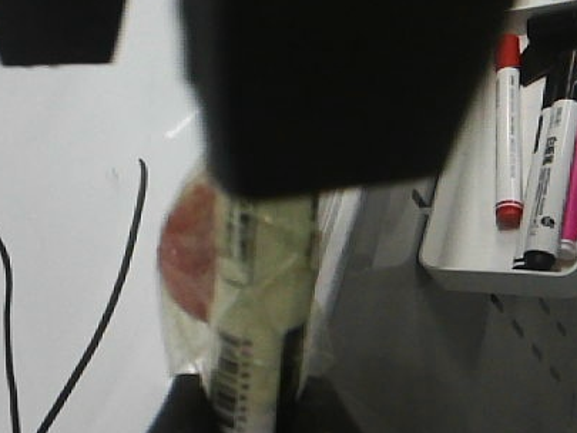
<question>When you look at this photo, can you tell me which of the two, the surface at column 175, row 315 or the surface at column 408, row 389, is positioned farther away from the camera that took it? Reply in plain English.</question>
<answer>In terms of distance to the camera, between the surface at column 175, row 315 and the surface at column 408, row 389 the larger belongs to the surface at column 408, row 389.</answer>
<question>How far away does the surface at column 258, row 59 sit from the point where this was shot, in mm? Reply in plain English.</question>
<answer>Looking through the camera, the surface at column 258, row 59 is about 52 mm away.</answer>
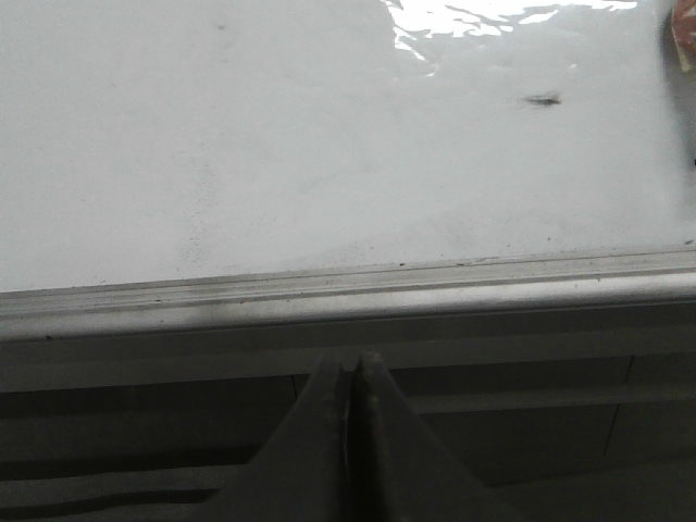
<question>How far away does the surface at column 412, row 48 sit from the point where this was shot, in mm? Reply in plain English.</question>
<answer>Looking through the camera, the surface at column 412, row 48 is about 222 mm away.</answer>
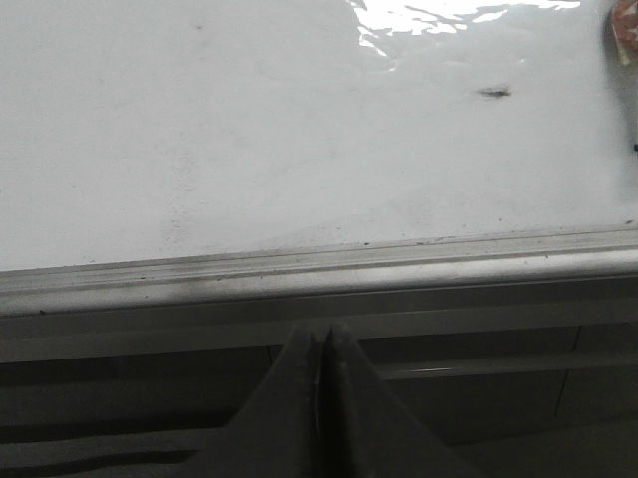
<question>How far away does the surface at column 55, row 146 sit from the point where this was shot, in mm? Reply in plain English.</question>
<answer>Looking through the camera, the surface at column 55, row 146 is about 229 mm away.</answer>
